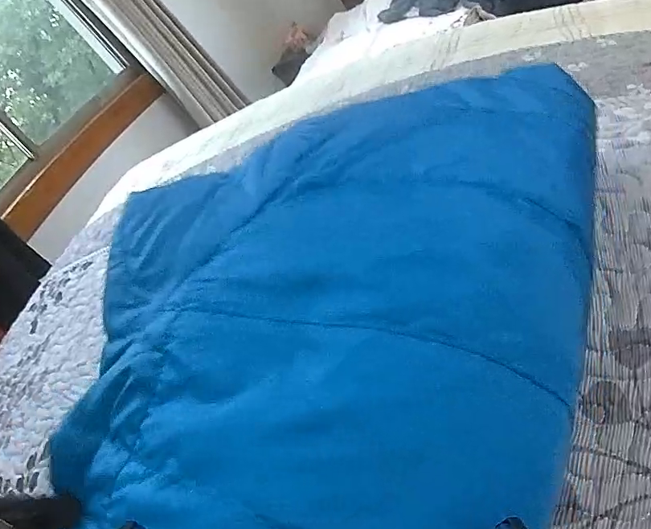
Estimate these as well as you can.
1. What's the as-the-crow-flies distance from the blue padded jacket near (360,342) to the spot at (384,291)?
Around 2.0 centimetres, point to point.
2. is the blue padded jacket near (360,342) more distant from the lens than the spot at (158,30)
Yes or no?
no
3. Is it the spot at (105,213) or the spot at (418,284) that's farther from the camera?
It would be the spot at (105,213).
4. In this picture, how far from the camera is the spot at (333,424)?
The spot at (333,424) sits about 12.9 centimetres away.
5. How far does the spot at (343,342) lie from the point of view of this shot?
Roughly 14.8 centimetres.
6. Work out whether the spot at (398,84) or the spot at (384,291) is the more distant one.
The spot at (398,84).
